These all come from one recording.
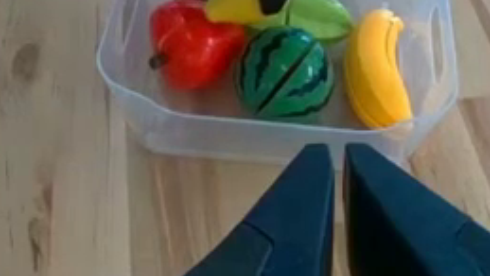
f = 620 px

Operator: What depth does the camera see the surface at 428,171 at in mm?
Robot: As far as I can tell, the surface at 428,171 is 393 mm from the camera.
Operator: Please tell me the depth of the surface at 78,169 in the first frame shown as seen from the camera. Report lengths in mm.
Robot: The distance between the lens and the surface at 78,169 in the first frame shown is 390 mm.
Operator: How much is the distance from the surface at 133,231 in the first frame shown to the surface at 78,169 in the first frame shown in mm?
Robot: The surface at 78,169 in the first frame shown lies at a distance from the surface at 133,231 in the first frame shown of about 55 mm.
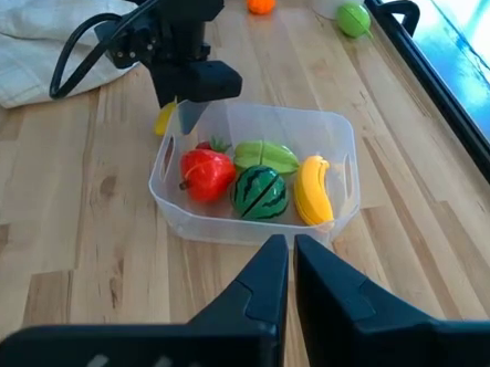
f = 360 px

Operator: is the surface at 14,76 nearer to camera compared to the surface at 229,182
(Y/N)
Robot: N
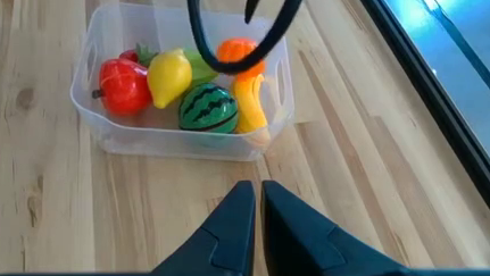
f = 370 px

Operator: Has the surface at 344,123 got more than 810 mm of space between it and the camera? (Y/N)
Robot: N
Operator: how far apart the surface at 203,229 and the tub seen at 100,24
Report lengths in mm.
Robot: As the crow flies, the surface at 203,229 to the tub seen at 100,24 is 375 mm.
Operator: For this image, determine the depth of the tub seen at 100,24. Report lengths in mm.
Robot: The camera's distance to the tub seen at 100,24 comes out to 389 mm.
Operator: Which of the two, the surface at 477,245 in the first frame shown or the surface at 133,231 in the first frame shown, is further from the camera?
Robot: Of the two, the surface at 477,245 in the first frame shown and the surface at 133,231 in the first frame shown, the farther is the surface at 133,231 in the first frame shown.
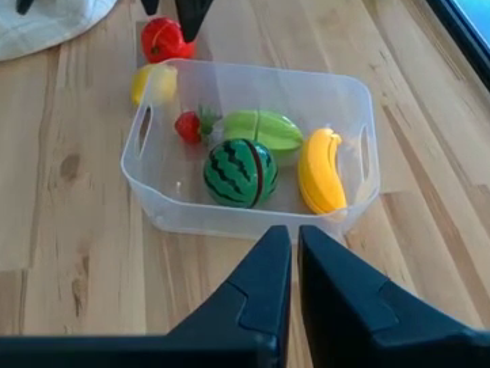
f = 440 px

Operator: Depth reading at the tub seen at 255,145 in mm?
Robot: The distance from the camera to the tub seen at 255,145 is 383 mm.
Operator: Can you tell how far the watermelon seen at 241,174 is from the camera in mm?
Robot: Measured from the camera, the watermelon seen at 241,174 is 383 mm away.
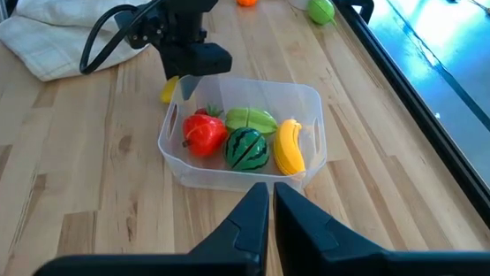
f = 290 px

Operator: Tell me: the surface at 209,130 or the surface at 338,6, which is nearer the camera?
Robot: Of the surface at 209,130 and the surface at 338,6, the camera is closer to the surface at 209,130.
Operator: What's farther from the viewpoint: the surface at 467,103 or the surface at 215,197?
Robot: Between the surface at 215,197 and the surface at 467,103, the one that lies farther from the camera is the surface at 467,103.
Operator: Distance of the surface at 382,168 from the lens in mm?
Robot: The surface at 382,168 lies at roughly 428 mm from the camera.
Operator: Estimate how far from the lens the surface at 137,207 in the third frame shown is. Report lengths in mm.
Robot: The range from the camera to the surface at 137,207 in the third frame shown is 344 mm.
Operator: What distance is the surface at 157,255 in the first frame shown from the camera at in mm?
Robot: The camera is separated from the surface at 157,255 in the first frame shown by 363 mm.
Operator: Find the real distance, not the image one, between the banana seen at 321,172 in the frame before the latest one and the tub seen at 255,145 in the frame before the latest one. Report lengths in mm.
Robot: From the banana seen at 321,172 in the frame before the latest one to the tub seen at 255,145 in the frame before the latest one it is 62 mm.
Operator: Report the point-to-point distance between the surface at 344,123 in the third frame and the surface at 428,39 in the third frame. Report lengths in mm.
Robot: The estimated distance from the surface at 428,39 in the third frame to the surface at 344,123 in the third frame is 2223 mm.
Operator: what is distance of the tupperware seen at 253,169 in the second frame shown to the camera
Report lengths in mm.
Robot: The camera's distance to the tupperware seen at 253,169 in the second frame shown comes out to 389 mm.
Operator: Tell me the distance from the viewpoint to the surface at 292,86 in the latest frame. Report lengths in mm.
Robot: As far as I can tell, the surface at 292,86 in the latest frame is 428 mm from the camera.
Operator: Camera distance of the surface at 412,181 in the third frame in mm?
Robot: The camera is separated from the surface at 412,181 in the third frame by 419 mm.
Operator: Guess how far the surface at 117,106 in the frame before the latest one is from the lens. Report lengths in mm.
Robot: Along the camera's viewing axis, the surface at 117,106 in the frame before the latest one is 479 mm out.
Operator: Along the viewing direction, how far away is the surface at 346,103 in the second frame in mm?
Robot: The depth of the surface at 346,103 in the second frame is 547 mm.
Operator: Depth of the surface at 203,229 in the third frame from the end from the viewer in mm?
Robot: The surface at 203,229 in the third frame from the end appears at a camera distance of 74 mm.
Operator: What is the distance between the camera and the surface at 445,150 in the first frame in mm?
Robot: From where the picture was taken, the surface at 445,150 in the first frame is about 400 mm away.
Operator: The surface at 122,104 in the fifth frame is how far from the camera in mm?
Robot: Seen from the camera, the surface at 122,104 in the fifth frame lies at a depth of 475 mm.
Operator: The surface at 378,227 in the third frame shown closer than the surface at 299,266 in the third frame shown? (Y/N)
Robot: N
